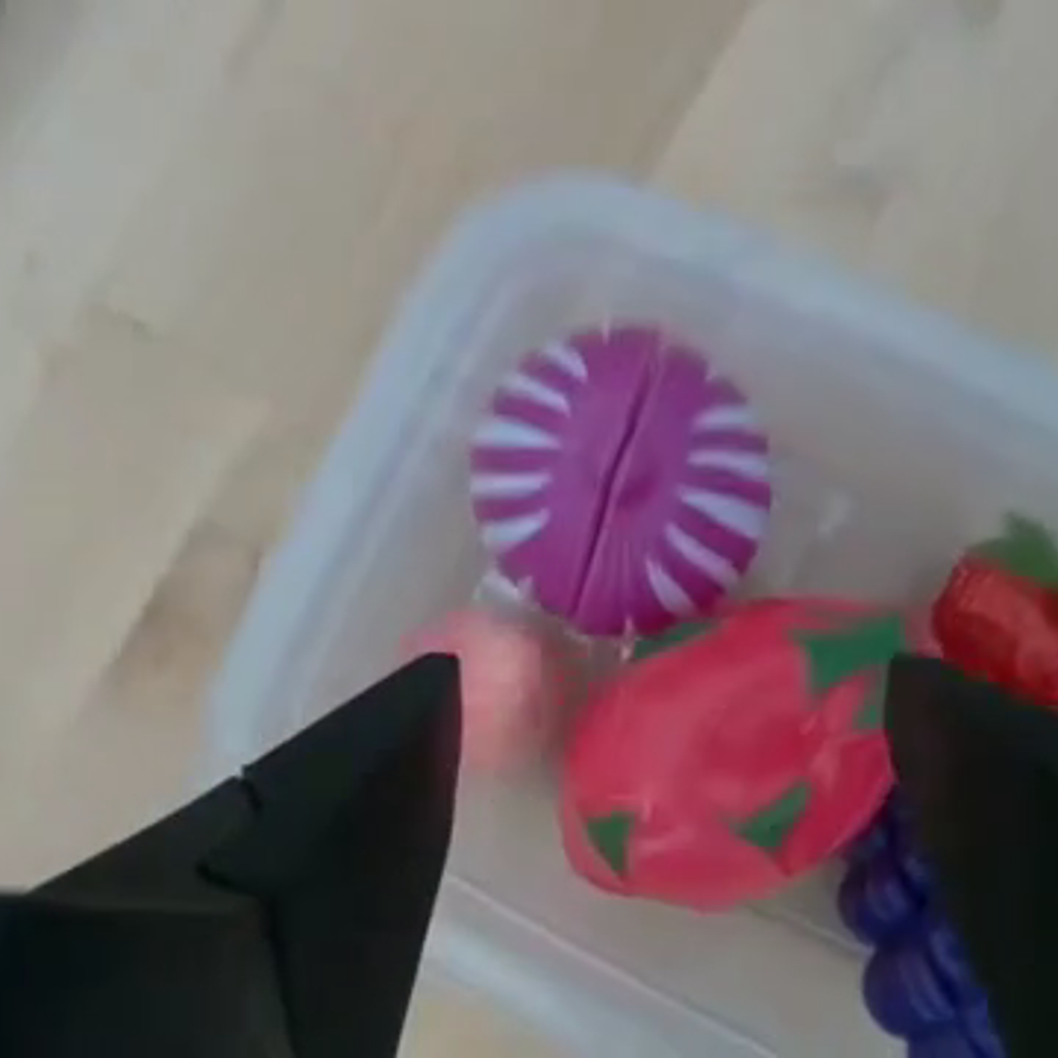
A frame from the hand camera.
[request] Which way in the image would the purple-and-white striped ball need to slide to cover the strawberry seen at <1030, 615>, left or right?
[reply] Right
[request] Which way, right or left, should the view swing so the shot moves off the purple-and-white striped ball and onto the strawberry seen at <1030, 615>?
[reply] Right
